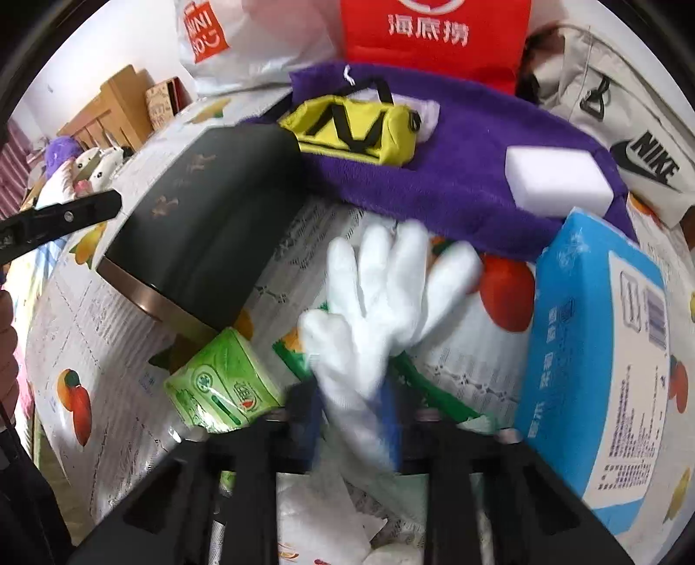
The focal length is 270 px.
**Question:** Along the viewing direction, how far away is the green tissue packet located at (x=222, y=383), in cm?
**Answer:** 10.5

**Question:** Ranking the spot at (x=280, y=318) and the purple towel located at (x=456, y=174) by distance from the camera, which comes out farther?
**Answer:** purple towel located at (x=456, y=174)

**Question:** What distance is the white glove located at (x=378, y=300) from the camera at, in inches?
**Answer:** 4.7

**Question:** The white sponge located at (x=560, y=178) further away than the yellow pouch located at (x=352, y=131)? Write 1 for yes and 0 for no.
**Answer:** 0

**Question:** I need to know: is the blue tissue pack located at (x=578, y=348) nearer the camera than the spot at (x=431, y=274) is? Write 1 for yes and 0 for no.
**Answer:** 1

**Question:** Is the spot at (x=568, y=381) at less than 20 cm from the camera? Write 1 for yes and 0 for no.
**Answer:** 1

